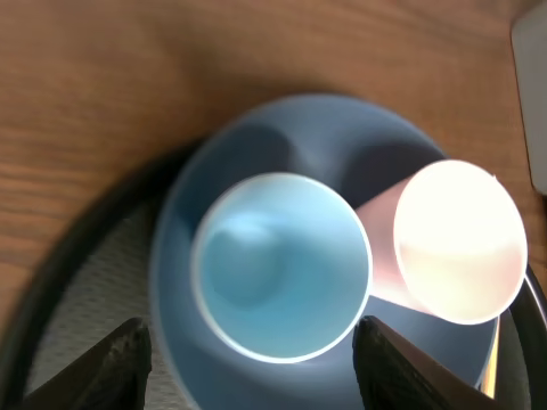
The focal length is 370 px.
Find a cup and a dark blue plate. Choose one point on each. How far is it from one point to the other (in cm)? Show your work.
Cup: at (282, 256), depth: about 23.1 cm
Dark blue plate: at (331, 138), depth: about 22.8 cm
Offset in the image plane: about 7.9 cm
Depth offset = 23.1 - 22.8 = 0.3 cm
Total distance = sqrt(offset in the image plane^2 + depth offset^2) = sqrt(7.9^2 + 0.3^2) = 7.9 cm
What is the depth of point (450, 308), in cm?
16.9
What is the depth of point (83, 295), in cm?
20.9
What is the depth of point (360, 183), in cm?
25.2
